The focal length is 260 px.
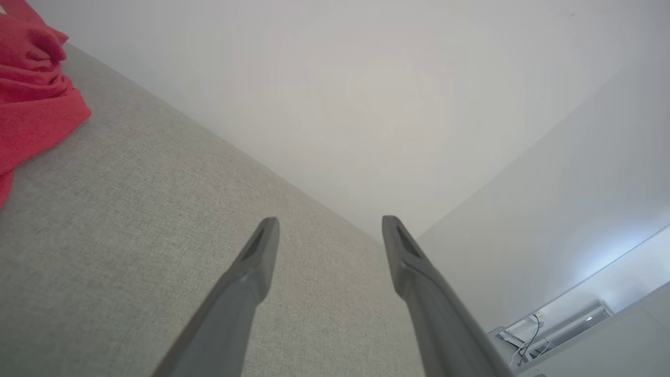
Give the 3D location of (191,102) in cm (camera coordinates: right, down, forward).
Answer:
(-29.0, -15.8, 51.7)

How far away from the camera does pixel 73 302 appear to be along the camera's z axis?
14.8cm

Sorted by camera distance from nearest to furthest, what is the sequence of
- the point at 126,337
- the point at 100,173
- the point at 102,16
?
the point at 126,337 → the point at 100,173 → the point at 102,16

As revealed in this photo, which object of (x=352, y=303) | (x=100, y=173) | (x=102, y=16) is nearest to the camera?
(x=100, y=173)

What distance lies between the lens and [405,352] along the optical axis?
0.293 metres

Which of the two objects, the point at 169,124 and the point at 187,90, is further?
the point at 187,90

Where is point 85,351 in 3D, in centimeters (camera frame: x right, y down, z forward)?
(-14.4, 10.0, 13.8)

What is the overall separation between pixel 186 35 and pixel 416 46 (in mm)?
427

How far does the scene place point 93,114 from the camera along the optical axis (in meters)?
0.259

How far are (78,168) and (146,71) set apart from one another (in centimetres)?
36.9

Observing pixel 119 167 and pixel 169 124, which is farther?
pixel 169 124

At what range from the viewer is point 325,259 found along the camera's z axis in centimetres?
32.0

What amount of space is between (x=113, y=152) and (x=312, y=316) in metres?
0.250

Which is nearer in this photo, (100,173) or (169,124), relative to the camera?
(100,173)

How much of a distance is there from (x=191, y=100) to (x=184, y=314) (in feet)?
1.506

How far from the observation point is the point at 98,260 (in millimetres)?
171

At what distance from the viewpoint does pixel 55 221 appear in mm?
169

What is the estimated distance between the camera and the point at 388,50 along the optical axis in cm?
48.6

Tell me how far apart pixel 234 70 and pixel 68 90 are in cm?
30.1

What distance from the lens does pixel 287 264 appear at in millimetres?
274

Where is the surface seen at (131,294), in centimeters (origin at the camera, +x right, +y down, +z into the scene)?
(-14.0, 7.9, 17.1)

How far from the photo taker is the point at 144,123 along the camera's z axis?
298 mm

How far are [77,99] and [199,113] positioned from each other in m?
0.318
